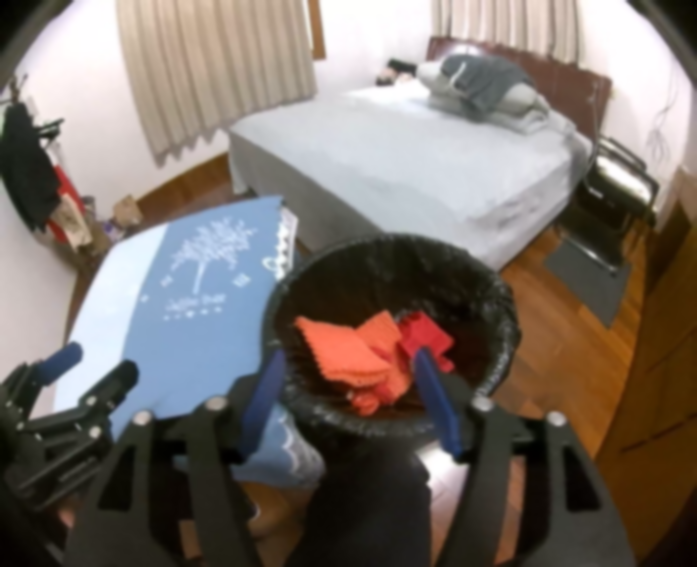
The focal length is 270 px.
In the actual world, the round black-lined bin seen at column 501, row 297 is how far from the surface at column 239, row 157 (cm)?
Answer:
175.0 cm
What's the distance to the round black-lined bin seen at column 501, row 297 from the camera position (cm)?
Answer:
32.3 cm
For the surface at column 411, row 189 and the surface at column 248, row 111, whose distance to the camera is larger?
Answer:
The surface at column 248, row 111
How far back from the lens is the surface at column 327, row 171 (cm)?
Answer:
79.4 cm
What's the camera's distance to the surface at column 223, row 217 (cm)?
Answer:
57.5 cm
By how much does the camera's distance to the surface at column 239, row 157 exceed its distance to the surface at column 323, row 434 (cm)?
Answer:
125.7 cm
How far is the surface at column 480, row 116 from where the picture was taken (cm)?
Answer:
110.1 cm
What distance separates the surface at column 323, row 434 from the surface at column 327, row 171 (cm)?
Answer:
75.1 cm
